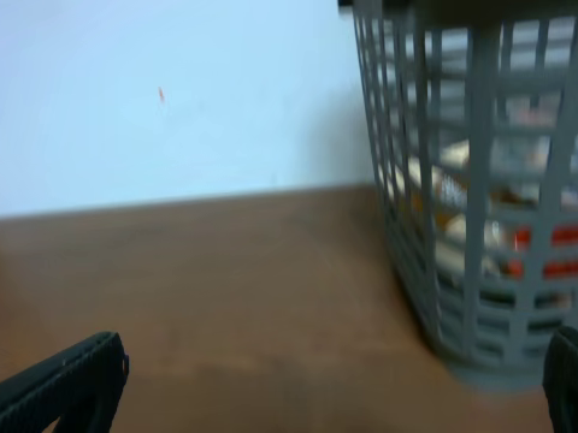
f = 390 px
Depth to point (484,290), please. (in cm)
Measured from the camera, point (484,290) is 21.8 cm away.

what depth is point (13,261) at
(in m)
From where the picture was taken, point (13,261) is about 0.534 m away.

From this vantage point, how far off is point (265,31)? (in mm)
In this image, the depth of point (265,31) is roughly 521 mm.

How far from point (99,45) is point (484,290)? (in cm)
As the crow flies, point (484,290) to point (99,45) is 56.3 cm.

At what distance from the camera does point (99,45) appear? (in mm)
From where the picture was taken, point (99,45) is about 542 mm away.

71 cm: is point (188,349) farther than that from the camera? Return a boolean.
false

